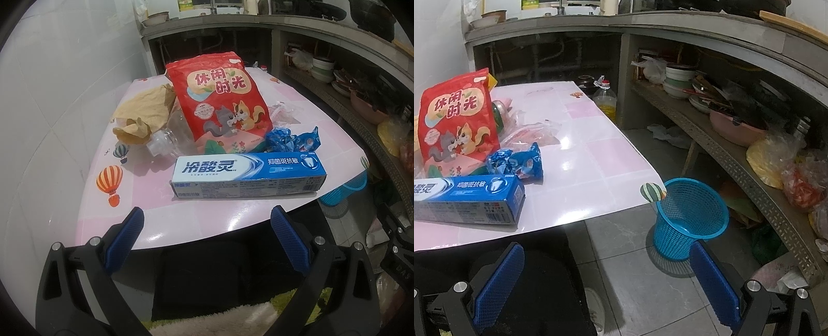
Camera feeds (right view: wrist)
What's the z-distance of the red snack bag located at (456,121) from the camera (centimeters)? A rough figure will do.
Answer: about 22 cm
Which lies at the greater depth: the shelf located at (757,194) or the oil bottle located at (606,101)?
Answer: the oil bottle
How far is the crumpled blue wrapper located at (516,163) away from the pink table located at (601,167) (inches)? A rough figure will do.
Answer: about 5 in
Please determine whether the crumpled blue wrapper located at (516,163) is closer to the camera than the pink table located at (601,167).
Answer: yep
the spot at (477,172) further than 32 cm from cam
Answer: nope
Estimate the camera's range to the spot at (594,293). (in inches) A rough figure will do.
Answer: about 20 in
